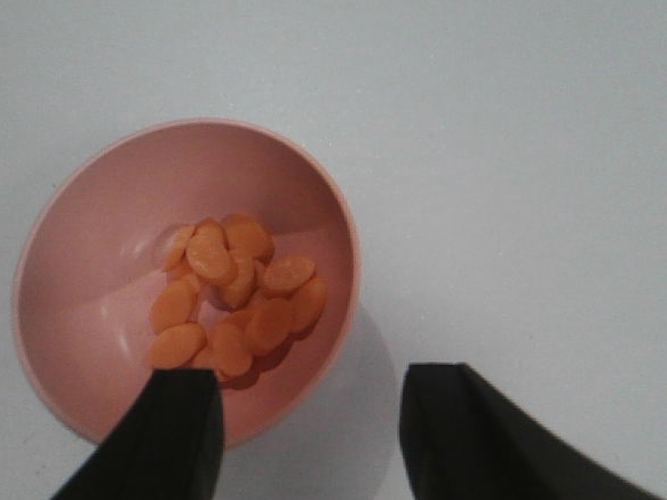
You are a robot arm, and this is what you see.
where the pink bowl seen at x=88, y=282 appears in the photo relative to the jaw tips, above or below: above
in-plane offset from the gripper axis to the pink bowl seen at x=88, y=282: left 10 centimeters / down 3 centimeters
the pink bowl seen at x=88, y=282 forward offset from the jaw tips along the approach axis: 13 centimeters
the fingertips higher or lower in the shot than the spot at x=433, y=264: lower
